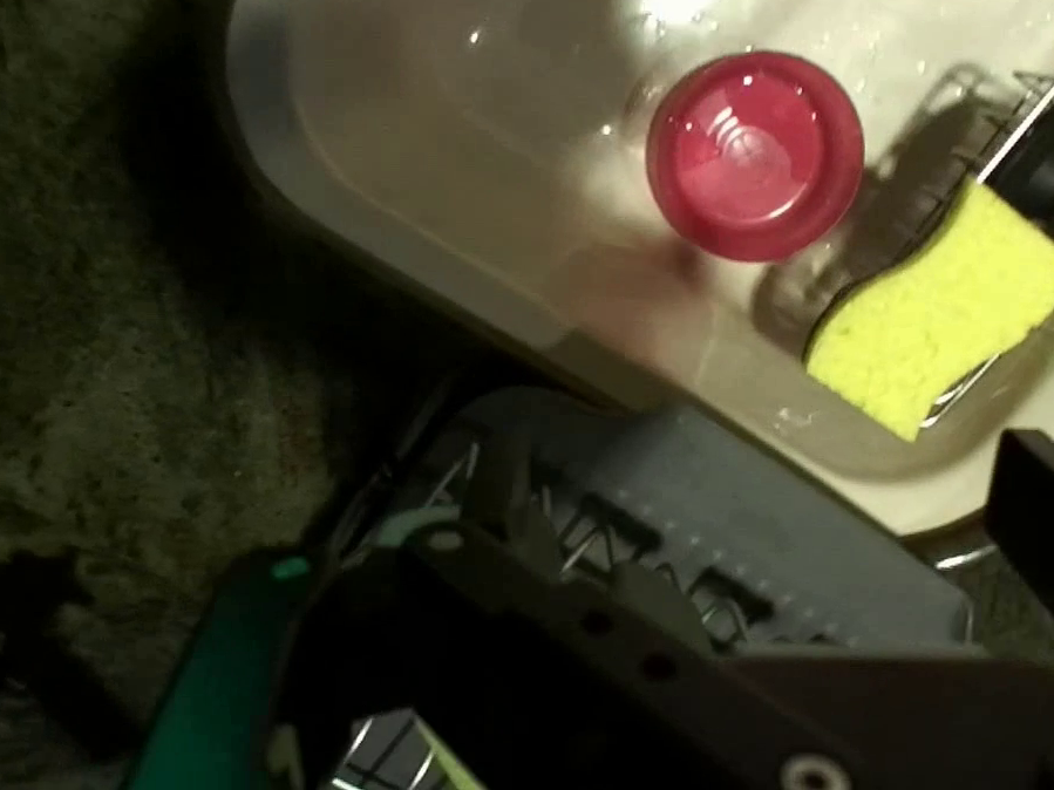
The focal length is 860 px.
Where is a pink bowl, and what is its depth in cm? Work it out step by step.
Location: (757, 157)
Endpoints: (645, 157), (863, 157)
Span in pixels = 863 - 645 = 218 px
Physical span ≈ 13.0 cm
Distance = focal length · physical span / span in pixels = 860 · 13.0 / 218 = 51.3 cm
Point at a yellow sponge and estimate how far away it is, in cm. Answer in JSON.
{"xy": [939, 310], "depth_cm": 40.8}
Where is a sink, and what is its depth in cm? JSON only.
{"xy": [388, 145], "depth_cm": 42.2}
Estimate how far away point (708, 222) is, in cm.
54.5
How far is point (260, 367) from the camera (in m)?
0.375
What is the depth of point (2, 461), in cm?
39.8
